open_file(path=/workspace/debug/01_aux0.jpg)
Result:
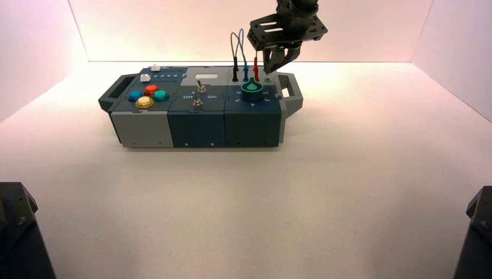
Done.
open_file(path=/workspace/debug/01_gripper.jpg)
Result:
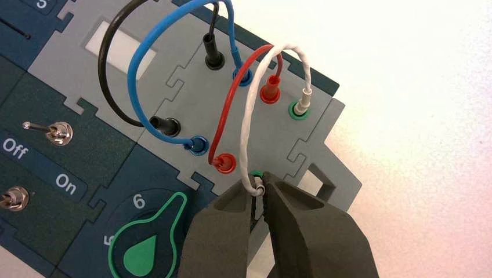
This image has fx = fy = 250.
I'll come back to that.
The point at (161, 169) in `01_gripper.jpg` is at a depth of 16.8 cm.
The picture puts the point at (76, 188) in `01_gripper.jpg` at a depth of 16.9 cm.
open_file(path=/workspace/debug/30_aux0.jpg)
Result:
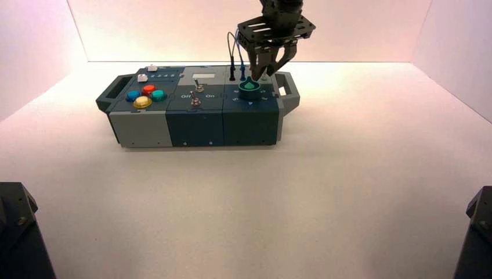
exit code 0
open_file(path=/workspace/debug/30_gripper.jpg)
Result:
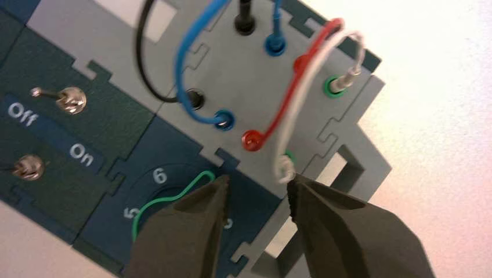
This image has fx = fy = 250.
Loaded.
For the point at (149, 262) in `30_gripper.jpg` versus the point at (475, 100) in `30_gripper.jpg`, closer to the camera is the point at (149, 262) in `30_gripper.jpg`.
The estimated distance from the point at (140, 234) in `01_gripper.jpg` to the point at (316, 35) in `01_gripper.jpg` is 24.9 cm.
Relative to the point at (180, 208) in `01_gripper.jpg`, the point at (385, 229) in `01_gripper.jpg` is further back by 9.7 cm.
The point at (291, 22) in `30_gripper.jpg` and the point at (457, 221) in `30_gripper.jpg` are 26.4 cm apart.
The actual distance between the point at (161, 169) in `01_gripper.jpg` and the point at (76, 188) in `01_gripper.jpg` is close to 6.1 cm.
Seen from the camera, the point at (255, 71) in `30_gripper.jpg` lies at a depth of 15.5 cm.
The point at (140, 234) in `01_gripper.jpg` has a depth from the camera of 14.6 cm.
